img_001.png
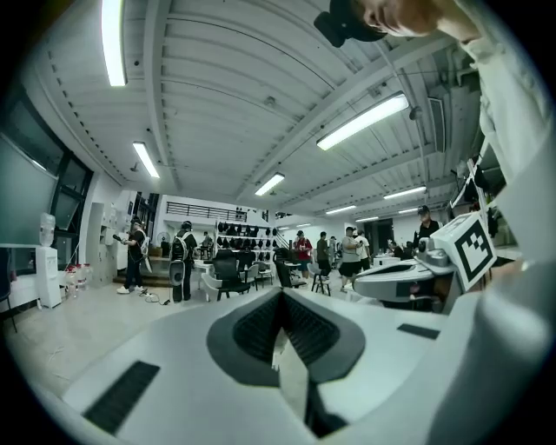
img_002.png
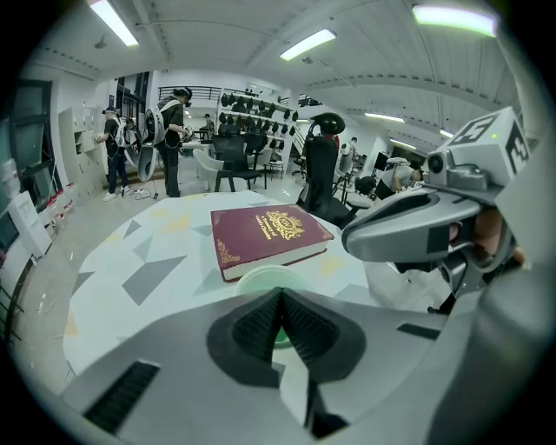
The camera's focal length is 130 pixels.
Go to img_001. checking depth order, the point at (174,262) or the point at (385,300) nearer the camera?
The point at (385,300)
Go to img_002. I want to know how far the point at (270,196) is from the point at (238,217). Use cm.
Around 208 cm
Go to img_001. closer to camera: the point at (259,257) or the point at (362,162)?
The point at (362,162)
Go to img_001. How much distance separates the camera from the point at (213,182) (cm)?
Around 335 cm
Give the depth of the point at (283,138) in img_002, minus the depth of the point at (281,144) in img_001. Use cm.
119 cm
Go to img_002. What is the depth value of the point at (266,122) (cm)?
Around 267 cm
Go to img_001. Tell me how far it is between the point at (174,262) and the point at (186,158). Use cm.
Around 210 cm
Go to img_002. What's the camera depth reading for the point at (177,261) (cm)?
Around 19 cm
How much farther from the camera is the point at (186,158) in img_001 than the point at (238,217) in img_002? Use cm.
198 cm
